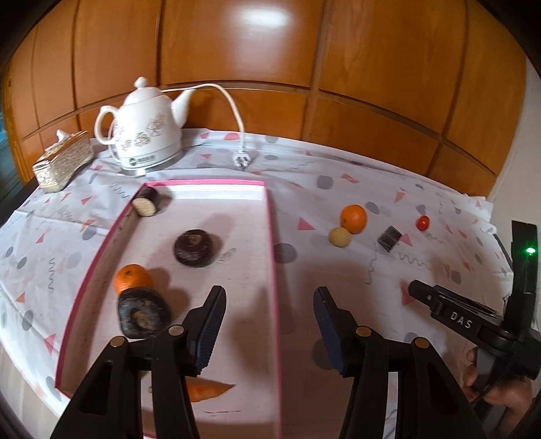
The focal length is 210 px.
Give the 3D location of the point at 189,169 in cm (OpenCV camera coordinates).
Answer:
(-14.1, -11.8, 33.8)

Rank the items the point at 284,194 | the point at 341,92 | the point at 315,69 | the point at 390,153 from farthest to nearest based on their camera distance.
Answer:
the point at 390,153, the point at 341,92, the point at 315,69, the point at 284,194

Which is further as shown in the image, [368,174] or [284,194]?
[368,174]

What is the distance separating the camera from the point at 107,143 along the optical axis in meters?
0.318

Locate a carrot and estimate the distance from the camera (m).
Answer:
(208, 391), 0.115 m

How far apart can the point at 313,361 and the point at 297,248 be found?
0.432 ft

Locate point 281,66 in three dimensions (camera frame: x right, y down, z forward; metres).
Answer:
(0.028, -0.373, 0.343)

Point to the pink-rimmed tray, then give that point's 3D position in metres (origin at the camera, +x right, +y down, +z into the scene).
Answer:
(268, 258), at (0.000, 0.022, 0.205)

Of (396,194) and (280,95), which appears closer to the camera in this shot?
(396,194)

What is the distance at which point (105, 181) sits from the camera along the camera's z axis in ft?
1.049

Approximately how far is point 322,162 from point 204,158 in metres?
0.257

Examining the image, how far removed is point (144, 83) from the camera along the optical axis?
27.0 centimetres

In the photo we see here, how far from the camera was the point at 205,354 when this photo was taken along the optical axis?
7.5 cm

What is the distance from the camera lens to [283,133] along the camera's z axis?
0.463 meters

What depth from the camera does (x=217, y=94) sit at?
398 mm

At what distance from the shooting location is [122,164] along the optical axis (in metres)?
0.339

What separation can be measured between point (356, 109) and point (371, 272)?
38.7 centimetres

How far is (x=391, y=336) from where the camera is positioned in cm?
17.2

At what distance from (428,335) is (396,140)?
46.9 centimetres
